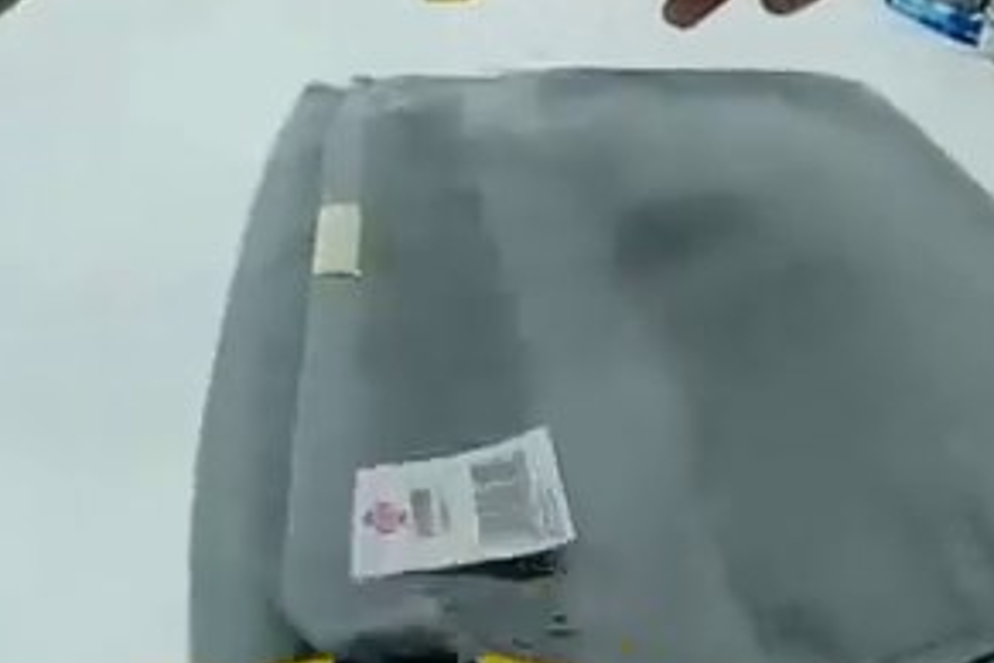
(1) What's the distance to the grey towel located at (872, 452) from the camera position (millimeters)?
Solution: 185 mm
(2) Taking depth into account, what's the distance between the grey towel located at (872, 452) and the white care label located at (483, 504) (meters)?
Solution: 0.118 m
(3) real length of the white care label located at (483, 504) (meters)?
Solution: 0.052 m
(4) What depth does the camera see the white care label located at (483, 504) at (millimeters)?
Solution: 171 mm
